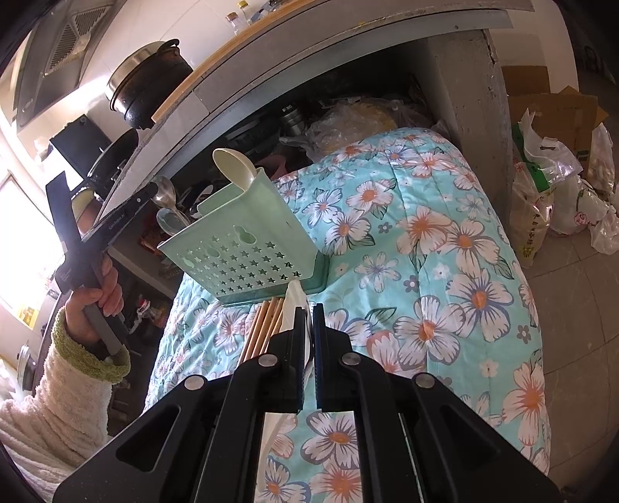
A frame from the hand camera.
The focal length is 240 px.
How much farther off is the spot at 203,171 than the spot at 239,296? 0.80 metres
need distance the spot at 477,156 to the spot at 309,271 0.43 metres
From where this photo was taken, how far away is the spot at 329,94? 0.70 metres
what is distance of the spot at 309,271 to the camera 0.27 metres
How far away does the spot at 477,156 sit from the point where this was shot? 0.37 metres
Quick one: depth of the spot at 247,123? 0.77 metres
How far off is the spot at 381,105 from whoever took this picture? 0.49 metres
